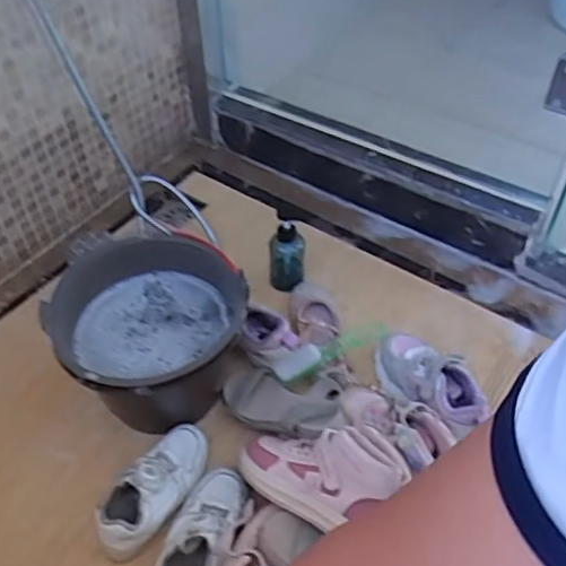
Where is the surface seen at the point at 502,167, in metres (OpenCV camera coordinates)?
(0.521, -0.278, 1.559)

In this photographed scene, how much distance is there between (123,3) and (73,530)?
91.3cm

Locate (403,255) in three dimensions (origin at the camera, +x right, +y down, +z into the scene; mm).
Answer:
(229, -53, 1236)

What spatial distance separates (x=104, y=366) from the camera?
90.4 cm

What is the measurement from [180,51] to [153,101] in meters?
0.123

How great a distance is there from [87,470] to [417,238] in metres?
0.735

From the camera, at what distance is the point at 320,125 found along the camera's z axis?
4.384ft

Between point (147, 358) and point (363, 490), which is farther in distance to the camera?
point (147, 358)

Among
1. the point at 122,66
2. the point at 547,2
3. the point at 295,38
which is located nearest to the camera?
the point at 122,66

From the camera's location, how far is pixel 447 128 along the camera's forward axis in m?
1.542

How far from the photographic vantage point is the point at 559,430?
219 mm

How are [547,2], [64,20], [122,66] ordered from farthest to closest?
1. [547,2]
2. [122,66]
3. [64,20]

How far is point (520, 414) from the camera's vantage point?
0.785ft

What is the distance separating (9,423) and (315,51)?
1.321 meters

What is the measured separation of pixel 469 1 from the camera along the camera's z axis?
1587 mm

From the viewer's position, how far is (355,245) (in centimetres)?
126.0

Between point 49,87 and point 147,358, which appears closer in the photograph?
point 147,358

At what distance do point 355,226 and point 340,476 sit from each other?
62.6 cm

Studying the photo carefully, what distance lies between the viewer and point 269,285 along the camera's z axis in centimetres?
118.4

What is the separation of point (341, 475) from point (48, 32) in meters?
0.812

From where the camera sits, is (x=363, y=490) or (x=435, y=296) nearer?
(x=363, y=490)

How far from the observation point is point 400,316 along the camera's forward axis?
3.650 feet

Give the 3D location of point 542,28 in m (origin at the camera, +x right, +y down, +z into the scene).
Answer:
(0.595, -0.587, 1.497)
